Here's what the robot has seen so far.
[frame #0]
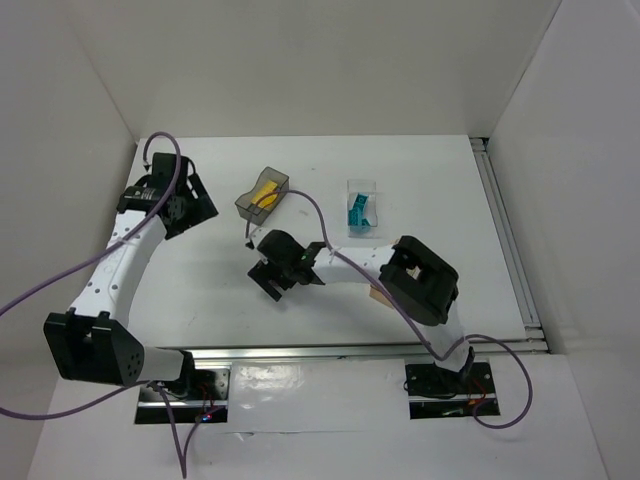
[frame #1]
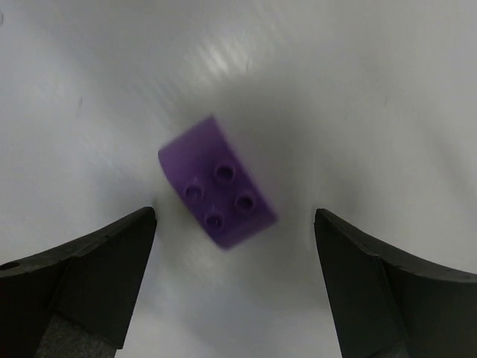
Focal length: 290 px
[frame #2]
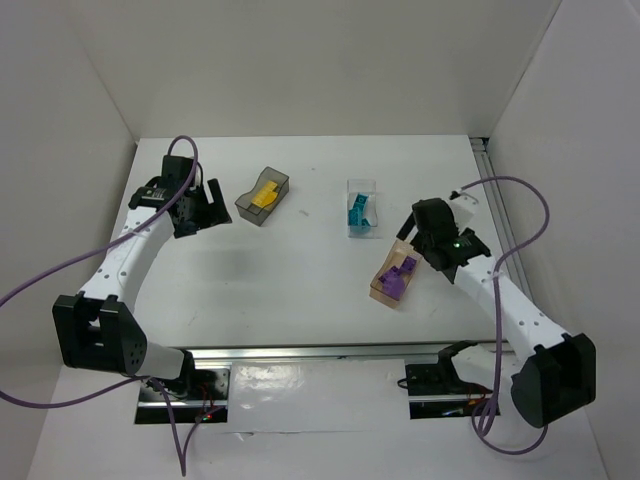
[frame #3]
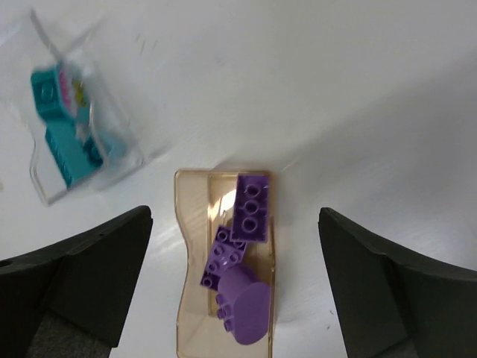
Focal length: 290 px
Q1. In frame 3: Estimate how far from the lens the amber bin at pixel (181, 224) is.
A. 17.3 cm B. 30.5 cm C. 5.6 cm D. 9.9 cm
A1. B

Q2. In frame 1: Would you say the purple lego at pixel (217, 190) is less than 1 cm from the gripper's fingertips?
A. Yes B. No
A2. B

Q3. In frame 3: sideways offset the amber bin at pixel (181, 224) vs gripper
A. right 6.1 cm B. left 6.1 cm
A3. B

